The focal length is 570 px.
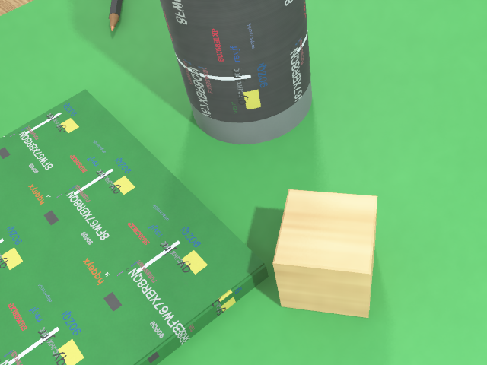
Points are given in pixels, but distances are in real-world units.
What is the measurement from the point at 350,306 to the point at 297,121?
0.348ft

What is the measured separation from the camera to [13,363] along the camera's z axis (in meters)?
0.21

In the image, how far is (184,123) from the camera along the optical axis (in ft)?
0.97

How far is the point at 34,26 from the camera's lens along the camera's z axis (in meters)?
0.38

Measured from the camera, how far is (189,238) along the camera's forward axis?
0.24 metres

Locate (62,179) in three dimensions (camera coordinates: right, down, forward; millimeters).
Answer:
(-86, -1, 269)

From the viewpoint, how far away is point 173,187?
10.06 inches

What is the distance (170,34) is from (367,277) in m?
0.14

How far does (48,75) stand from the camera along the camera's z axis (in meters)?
0.34

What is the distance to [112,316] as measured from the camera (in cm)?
21.7

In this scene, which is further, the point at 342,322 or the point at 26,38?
the point at 26,38

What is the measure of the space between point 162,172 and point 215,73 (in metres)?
0.05

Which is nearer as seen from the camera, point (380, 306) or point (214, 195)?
point (380, 306)

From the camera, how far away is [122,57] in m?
0.34

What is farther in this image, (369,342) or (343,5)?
(343,5)

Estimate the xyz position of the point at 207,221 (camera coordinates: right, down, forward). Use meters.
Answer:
(-0.015, 0.017, 0.240)

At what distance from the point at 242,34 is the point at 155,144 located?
0.275 ft
